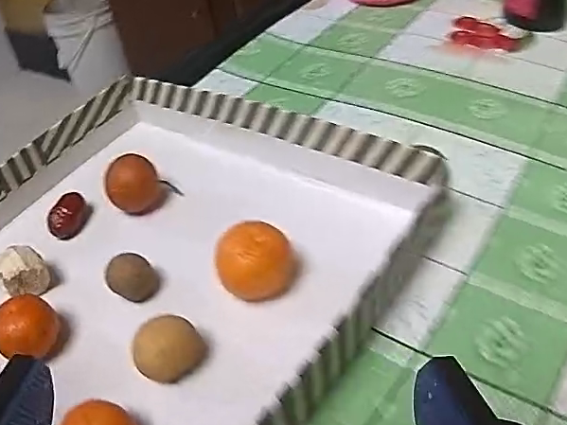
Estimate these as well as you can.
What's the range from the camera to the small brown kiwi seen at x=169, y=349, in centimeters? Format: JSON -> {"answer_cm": 22.2}
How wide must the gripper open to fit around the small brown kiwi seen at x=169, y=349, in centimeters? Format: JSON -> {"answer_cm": 2.9}
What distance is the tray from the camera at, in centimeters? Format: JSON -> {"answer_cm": 28.9}
